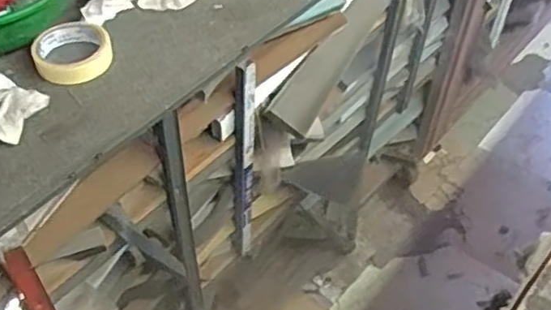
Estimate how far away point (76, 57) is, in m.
0.769
